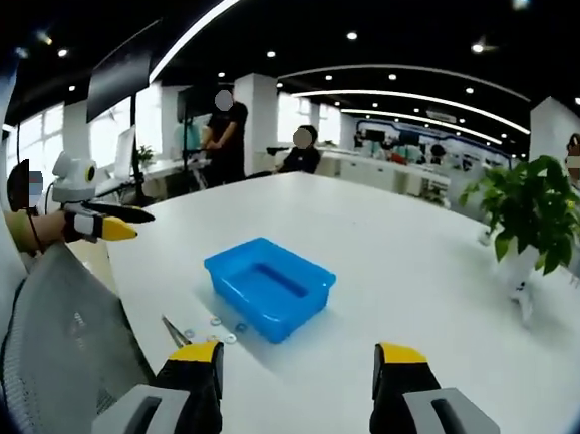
depth of the tabletop @ 424,276
[millimetres] Answer: 356 millimeters.
How far away from the viewer does the blue container @ 270,285 sit? [millimetres] Answer: 331 millimeters.
Is distance camera to the washers @ 232,339 smaller than 500 millimeters? Write 1 for yes and 0 for no. Answer: 1
Which object, the tweezers @ 176,333 or point 450,232, has more distance to the camera? Answer: Point 450,232.
Which is nearer to the camera, would you say: point 354,245 or point 201,338? Answer: Point 201,338.
If I'm looking through this camera, how far away is point 254,124? [millimetres] Answer: 3775 millimeters.
Depth comparison between point 265,127 and point 347,66: which is farther? Answer: Point 265,127.
